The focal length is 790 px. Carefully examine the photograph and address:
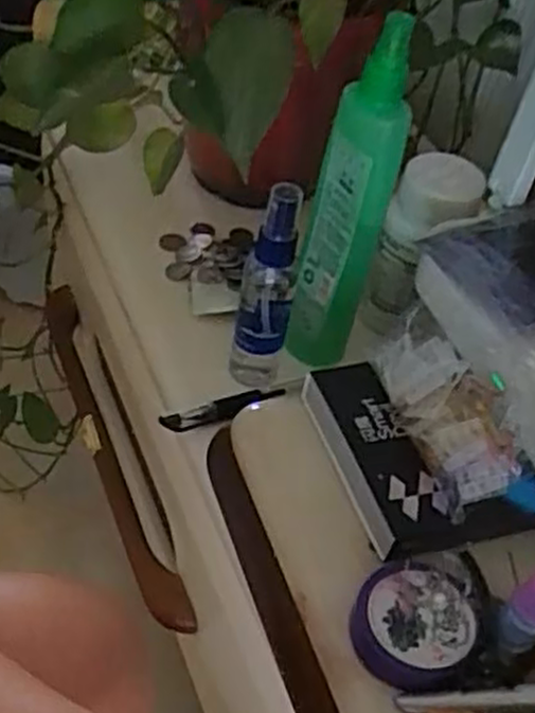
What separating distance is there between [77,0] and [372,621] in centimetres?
36.3

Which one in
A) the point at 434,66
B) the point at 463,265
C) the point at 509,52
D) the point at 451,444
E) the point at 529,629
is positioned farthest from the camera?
the point at 434,66

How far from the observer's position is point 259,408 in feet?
1.398

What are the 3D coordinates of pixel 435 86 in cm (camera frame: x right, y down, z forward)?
(13.3, -21.1, 69.4)

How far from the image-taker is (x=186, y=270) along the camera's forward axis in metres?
0.589

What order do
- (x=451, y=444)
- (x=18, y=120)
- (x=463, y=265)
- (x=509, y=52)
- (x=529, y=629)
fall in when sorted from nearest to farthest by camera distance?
(x=529, y=629)
(x=451, y=444)
(x=463, y=265)
(x=18, y=120)
(x=509, y=52)

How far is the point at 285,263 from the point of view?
47.3cm

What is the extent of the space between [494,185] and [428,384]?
16.1 cm

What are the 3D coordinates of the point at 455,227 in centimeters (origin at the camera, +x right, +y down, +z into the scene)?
(10.1, -6.7, 45.9)

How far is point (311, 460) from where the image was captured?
385mm

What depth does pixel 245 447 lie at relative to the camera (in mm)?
408

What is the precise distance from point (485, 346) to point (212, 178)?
0.308 metres

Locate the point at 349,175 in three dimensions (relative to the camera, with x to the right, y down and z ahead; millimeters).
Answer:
(44, -97, 466)

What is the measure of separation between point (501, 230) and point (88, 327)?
408mm

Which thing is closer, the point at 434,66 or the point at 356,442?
the point at 356,442

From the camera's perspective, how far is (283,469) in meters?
0.388

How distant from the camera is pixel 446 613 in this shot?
12.68 inches

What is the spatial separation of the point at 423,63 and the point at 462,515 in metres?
0.427

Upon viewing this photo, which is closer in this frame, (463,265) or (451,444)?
(451,444)

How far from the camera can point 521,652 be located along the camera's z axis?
1.072 ft

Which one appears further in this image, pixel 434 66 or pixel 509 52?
pixel 434 66

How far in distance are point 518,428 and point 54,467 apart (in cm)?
63.1

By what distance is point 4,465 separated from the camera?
892 millimetres
